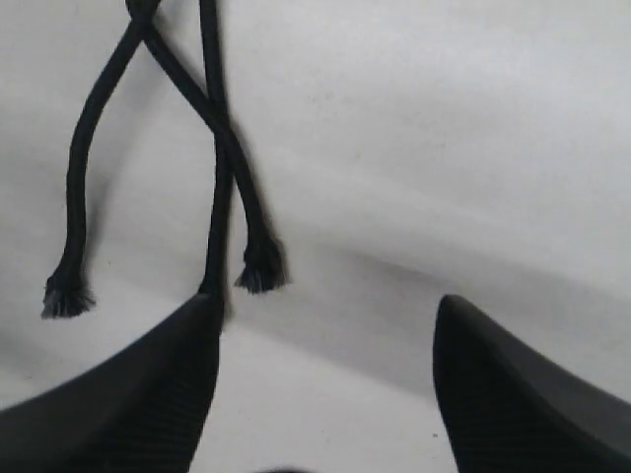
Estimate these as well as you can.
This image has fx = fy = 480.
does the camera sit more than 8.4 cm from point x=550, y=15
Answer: Yep.
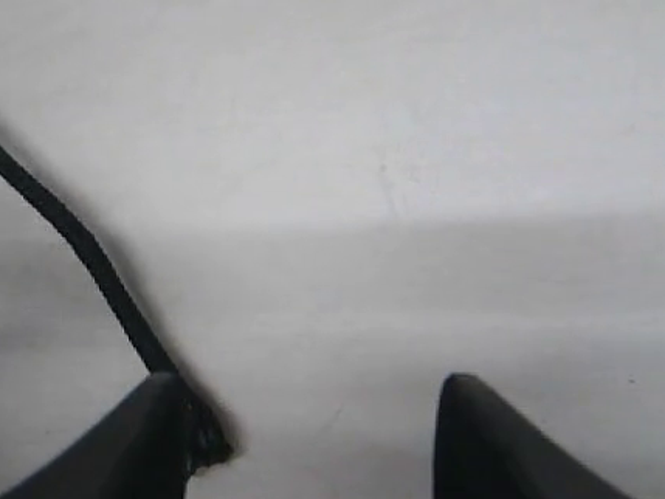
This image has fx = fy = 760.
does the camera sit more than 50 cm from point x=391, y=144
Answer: Nope.
